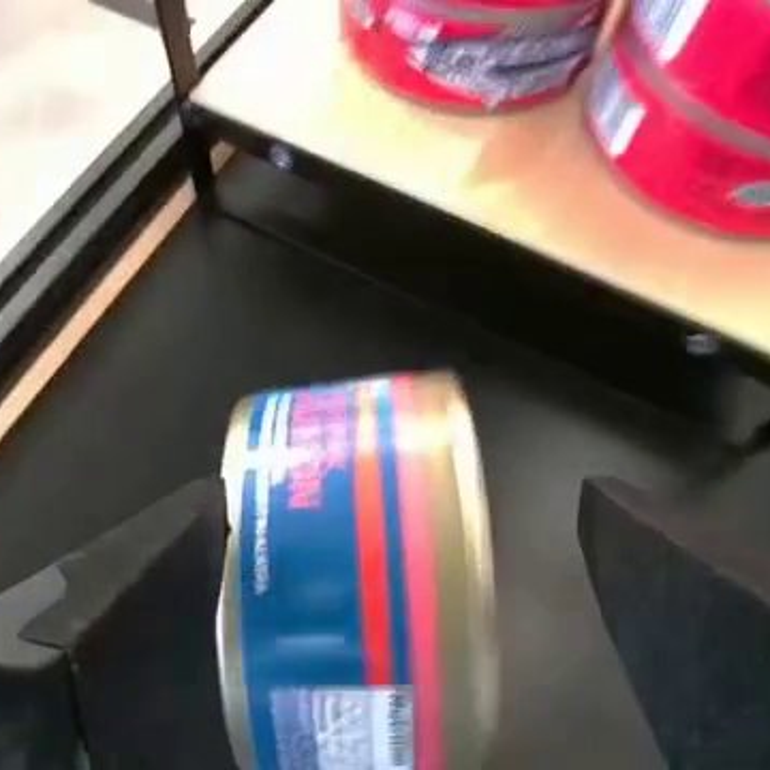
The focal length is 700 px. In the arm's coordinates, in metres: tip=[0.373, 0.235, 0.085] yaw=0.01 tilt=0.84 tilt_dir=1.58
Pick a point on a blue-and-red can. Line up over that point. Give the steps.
Blue-and-red can: pixel (349, 567)
Spot straight below the gripper: (413, 513)
Offset right in the image ≈ -0.010 m
Offset up in the image ≈ -0.009 m
Image right, in the arm's axes = (cos(yaw), sin(yaw)) = (cos(0.01), sin(0.01)) = (1.000, 0.010)
Image up, in the arm's axes = (-sin(yaw), cos(yaw)) = (-0.010, 1.000)
Move = offset right * image right + offset up * image up = -0.010 * (1.000, 0.010) + (-0.009) * (-0.010, 1.000) = (-0.010, -0.009) m
New position = tip + move = (0.373, 0.235) + (-0.010, -0.009) = (0.363, 0.226) m
Length of the move = sqrt((-0.010)^2 + (-0.009)^2) = 0.013 m
Lined up before the move (within 0.02 m)? 0.013 < 0.02, so yes
